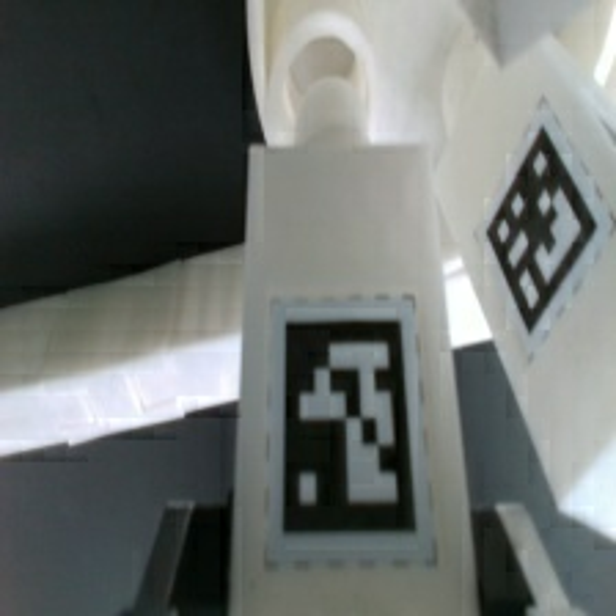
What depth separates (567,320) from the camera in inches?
3.75

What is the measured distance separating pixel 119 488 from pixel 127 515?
1.6 cm

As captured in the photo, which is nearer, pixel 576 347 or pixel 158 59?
pixel 576 347

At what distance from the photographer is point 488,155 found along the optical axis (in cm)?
11.7

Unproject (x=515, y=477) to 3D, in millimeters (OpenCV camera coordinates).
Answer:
(116, 56, 249)

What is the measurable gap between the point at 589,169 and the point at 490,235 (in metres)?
0.025

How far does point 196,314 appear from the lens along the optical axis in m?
0.165

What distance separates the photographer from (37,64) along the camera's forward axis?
14.8 cm

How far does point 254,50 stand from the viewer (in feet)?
0.378

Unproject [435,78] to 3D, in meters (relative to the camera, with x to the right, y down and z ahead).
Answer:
(0.040, -0.041, 0.143)

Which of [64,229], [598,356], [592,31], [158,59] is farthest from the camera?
[64,229]

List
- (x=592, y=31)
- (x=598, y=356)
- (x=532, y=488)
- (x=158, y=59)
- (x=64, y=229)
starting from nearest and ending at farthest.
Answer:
(x=598, y=356) → (x=592, y=31) → (x=158, y=59) → (x=64, y=229) → (x=532, y=488)

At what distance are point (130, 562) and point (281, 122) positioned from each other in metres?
0.219

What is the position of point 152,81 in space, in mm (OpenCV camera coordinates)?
(-56, -43, 152)

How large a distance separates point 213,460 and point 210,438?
0.036ft

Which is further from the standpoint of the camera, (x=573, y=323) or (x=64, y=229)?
(x=64, y=229)

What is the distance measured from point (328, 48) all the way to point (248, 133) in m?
0.039

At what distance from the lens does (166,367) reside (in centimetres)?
16.2

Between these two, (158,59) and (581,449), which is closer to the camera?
(581,449)

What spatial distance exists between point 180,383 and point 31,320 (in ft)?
0.231

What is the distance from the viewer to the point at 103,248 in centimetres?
17.9

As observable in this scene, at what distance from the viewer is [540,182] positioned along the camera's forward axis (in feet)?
0.337

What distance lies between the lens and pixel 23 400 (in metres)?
0.167
